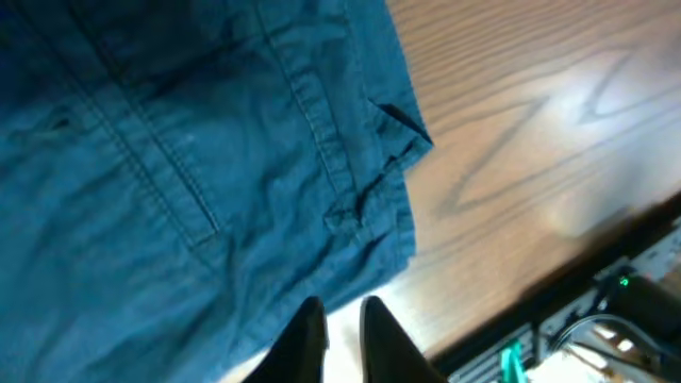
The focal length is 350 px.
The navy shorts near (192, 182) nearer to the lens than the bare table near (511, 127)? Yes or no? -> yes
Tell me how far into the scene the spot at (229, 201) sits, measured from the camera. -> approx. 17.6 centimeters
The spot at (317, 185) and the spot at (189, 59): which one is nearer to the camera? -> the spot at (189, 59)
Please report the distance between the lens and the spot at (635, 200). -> approx. 36.2 centimeters
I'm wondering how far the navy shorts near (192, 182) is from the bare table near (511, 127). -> approx. 21.0 centimeters
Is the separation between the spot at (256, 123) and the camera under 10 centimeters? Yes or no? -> no
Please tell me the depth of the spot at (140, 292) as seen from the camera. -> approx. 17.5 centimeters
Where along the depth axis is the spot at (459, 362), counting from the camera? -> approx. 31.8 centimeters
